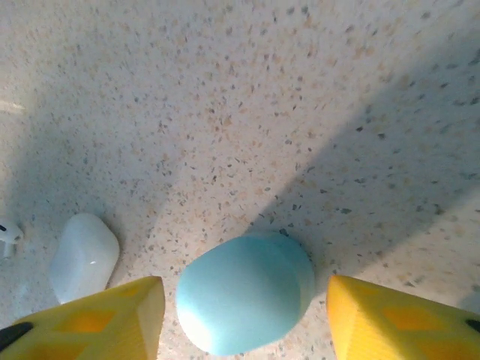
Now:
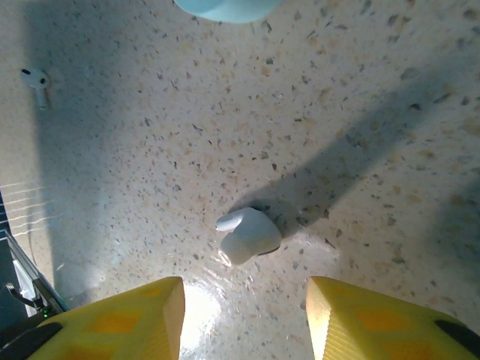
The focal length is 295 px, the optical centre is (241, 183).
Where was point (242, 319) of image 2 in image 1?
out of view
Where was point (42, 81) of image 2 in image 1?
[16, 238]
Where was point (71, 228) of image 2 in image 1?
out of view
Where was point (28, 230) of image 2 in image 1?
out of view
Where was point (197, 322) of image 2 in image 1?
out of view
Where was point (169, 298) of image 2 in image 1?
on the gripper
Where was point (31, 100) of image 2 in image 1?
out of view
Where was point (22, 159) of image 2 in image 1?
out of view
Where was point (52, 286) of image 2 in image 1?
out of view
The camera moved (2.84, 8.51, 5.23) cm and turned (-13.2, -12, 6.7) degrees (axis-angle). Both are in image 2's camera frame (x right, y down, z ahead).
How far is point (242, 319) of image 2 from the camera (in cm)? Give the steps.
In image 1: out of view, so can't triangulate
Estimated depth ≈ 13.7 cm
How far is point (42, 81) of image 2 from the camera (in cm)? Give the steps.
In image 1: (16, 238)
Lens distortion: small
Corrected for the turn = (16, 238) rotated by (13.2, 12, -6.7) degrees = (108, 186)
Disparity in y = 186 - 81 = 105 px
Pixels from centre = 186 - 183 = 3 px
Depth = (focal length · move down - pixels from centre · move ahead) / disparity = (295 · 8.51 - 3 · 5.23) / 105 = (2510.45 - 15.69) / 105 = 2494.76 / 105 = 23.8 cm
